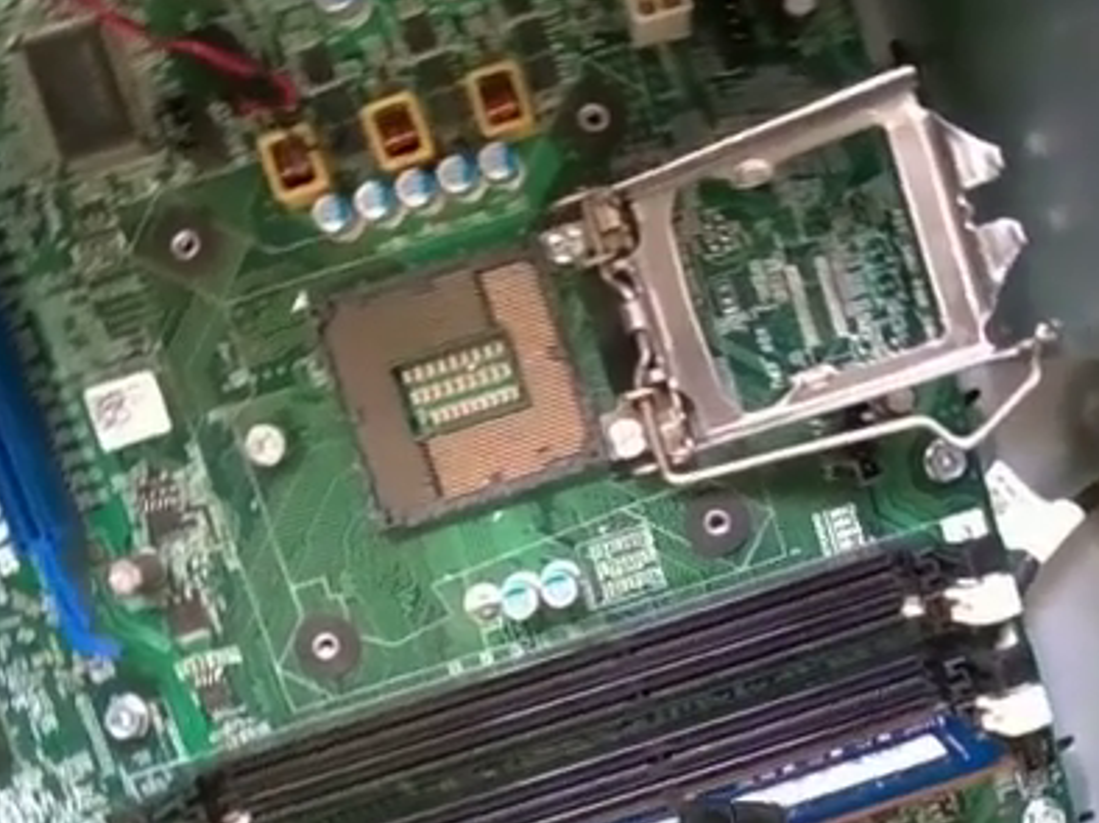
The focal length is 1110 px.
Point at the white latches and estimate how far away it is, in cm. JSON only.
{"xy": [988, 601], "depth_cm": 18.8}
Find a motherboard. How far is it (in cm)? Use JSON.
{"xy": [182, 495], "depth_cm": 19.8}
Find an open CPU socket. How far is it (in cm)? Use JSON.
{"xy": [453, 391], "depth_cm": 19.8}
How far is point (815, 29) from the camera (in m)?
0.193
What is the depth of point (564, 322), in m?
0.197
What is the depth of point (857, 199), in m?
0.198
